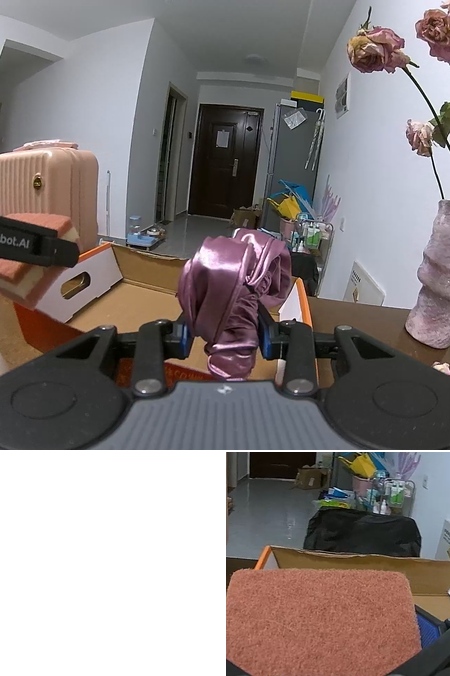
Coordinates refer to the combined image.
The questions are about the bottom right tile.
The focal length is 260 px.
### Is the reddish-brown scouring sponge at (x=317, y=618) nearer the camera than the open cardboard box at (x=427, y=576) is? True or false?
true

### Give me the direct distance from the reddish-brown scouring sponge at (x=317, y=618) to the open cardboard box at (x=427, y=576).
33.5 cm

### What distance separates the black chair at (x=362, y=530) from the camera?
113.5 cm

### Who is nearer to the camera, the surface at (x=442, y=482) or the surface at (x=258, y=615)?
the surface at (x=258, y=615)

### What's the z-distance of the surface at (x=448, y=649) from the camera?
8.0 cm

